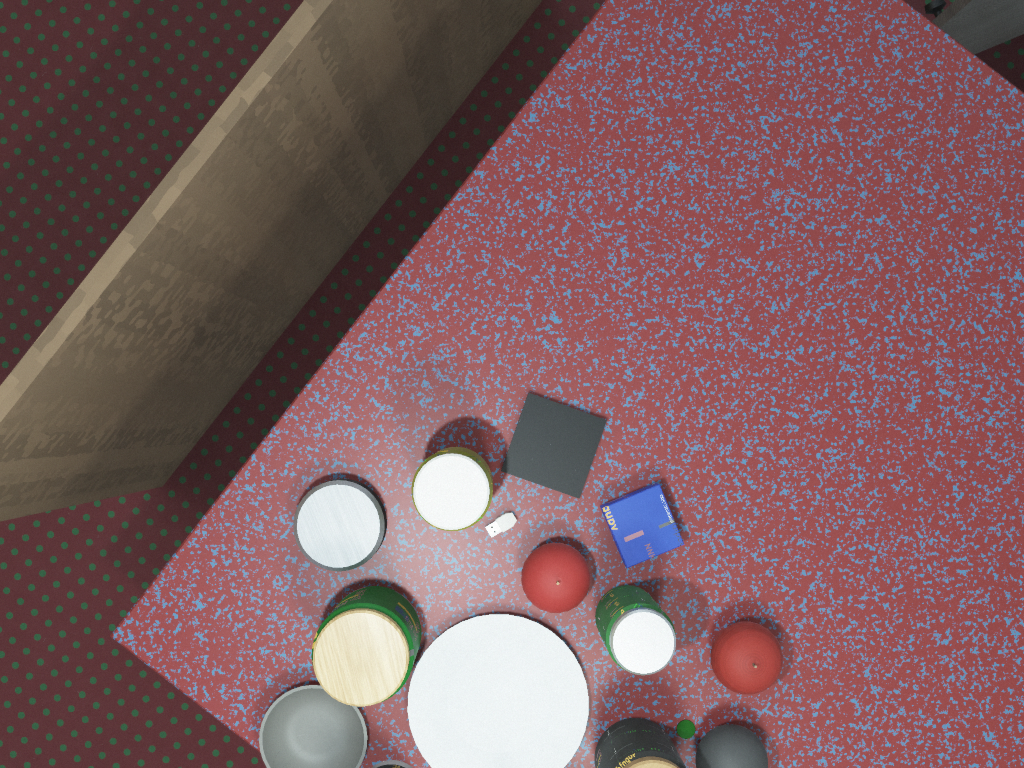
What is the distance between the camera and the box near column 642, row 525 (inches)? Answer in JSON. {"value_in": 46.1}
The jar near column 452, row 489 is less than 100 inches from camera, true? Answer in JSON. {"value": true}
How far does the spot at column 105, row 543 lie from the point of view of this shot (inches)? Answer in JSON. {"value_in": 75.8}
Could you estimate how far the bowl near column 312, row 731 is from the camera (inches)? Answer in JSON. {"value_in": 46.7}
